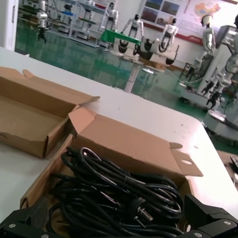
<question>Give me the depth of the surface at (76, 61). Use meters. Roughly is fine.</question>
<answer>3.4 meters</answer>
<question>Depth of the surface at (38, 51) from the viewer (meters)? Roughly is fine.</question>
<answer>3.2 meters</answer>
<question>Hey, which is nearer the camera, the surface at (189, 161) or the surface at (171, 69)?</question>
<answer>the surface at (189, 161)</answer>
<question>If you measured from the camera, would the surface at (149, 148) or the surface at (118, 182) be closer?</question>
<answer>the surface at (118, 182)</answer>
<question>In this picture, how far from the camera is the surface at (100, 13) (meters)? Roughly is fine.</question>
<answer>4.2 meters</answer>
